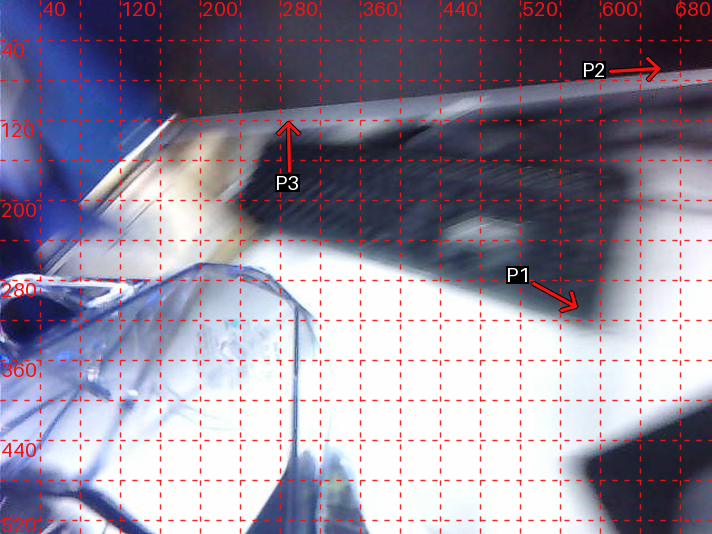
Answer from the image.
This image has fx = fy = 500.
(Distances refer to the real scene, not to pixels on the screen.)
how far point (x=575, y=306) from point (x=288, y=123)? 27.6 centimeters
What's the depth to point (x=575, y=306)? 35.3 centimeters
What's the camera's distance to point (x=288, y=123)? 44.1 centimeters
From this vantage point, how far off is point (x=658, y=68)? 28.1 centimeters
